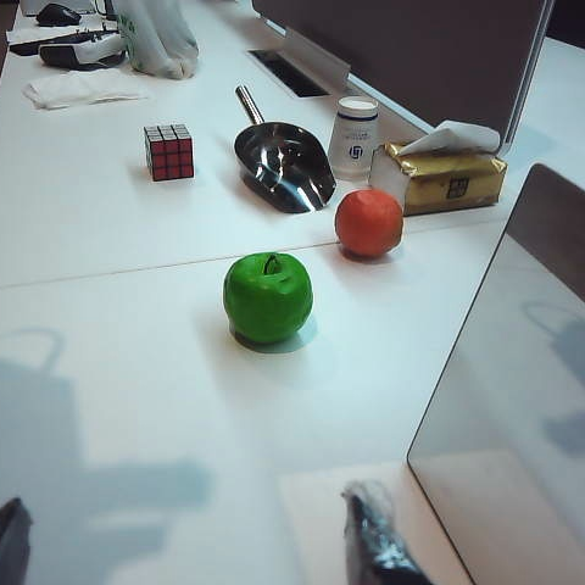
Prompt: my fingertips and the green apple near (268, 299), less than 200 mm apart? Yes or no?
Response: No

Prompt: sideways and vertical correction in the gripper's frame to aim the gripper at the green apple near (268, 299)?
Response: Right 24 mm / down 163 mm

